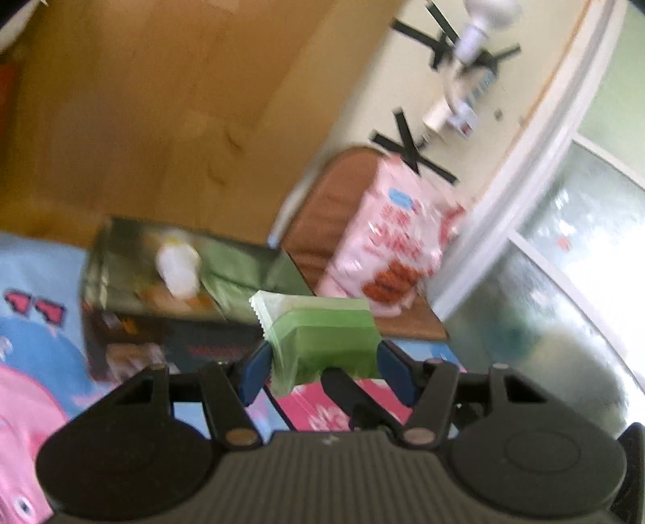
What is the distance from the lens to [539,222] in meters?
0.499

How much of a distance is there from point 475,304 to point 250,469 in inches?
25.41

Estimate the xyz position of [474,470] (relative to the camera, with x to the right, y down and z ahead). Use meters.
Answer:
(0.029, 0.039, 0.046)

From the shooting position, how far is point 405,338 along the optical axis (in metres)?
0.479

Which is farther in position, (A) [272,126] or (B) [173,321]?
(A) [272,126]

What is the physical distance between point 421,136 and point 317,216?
0.703ft

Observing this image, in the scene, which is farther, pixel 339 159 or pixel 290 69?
pixel 339 159

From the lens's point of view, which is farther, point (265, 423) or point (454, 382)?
point (265, 423)

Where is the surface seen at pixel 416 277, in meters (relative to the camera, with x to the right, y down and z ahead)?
(0.136, 0.001, 0.461)

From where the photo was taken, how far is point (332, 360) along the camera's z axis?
0.144 m

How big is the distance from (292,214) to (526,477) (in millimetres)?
423

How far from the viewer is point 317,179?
0.406 m

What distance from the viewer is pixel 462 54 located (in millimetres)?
267

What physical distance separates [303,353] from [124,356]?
138 millimetres

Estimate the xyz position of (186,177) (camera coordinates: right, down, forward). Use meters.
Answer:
(-0.176, -0.121, 0.323)

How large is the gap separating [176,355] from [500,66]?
64.9 centimetres

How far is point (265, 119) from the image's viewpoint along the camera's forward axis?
0.308m

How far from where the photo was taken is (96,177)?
261 mm

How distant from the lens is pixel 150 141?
27.0 centimetres

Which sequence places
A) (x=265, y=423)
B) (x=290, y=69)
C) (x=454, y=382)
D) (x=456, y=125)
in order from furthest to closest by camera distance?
1. (x=456, y=125)
2. (x=290, y=69)
3. (x=265, y=423)
4. (x=454, y=382)

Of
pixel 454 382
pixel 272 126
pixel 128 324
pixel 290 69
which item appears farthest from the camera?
pixel 272 126

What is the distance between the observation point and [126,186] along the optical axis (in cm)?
29.0

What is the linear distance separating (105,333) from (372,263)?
341 mm
